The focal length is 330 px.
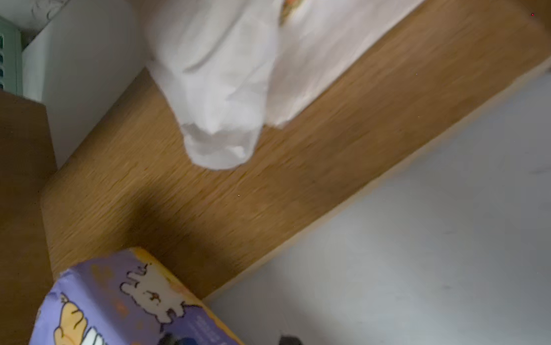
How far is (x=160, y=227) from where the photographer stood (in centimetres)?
18.8

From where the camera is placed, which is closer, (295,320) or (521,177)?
(521,177)

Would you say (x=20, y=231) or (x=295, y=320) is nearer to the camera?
(x=295, y=320)

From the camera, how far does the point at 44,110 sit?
297 millimetres

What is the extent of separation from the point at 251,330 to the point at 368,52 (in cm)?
13.4

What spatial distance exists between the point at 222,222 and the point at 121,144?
9.7cm

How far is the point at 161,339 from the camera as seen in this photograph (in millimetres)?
87

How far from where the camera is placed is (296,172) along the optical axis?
156 millimetres

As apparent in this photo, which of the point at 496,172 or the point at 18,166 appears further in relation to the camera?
the point at 18,166

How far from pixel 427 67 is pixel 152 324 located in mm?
143

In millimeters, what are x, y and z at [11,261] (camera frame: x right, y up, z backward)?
(-186, -58, -207)

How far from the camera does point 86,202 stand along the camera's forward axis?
0.221m

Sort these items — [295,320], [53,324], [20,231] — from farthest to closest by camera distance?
[20,231]
[295,320]
[53,324]

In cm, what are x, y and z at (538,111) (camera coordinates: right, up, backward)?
(9.3, 2.1, -13.9)

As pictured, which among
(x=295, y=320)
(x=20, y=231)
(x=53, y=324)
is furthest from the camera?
(x=20, y=231)

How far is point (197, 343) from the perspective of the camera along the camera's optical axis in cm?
13.6

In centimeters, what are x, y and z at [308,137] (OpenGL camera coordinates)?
(1.3, 1.5, -15.4)

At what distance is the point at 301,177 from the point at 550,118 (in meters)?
0.090

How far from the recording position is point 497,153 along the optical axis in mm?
142

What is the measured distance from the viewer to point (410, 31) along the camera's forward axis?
137 mm

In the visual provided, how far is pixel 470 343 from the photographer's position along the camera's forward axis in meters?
0.138

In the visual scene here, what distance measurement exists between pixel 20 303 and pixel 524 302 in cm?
26.9

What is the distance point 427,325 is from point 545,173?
0.218 feet
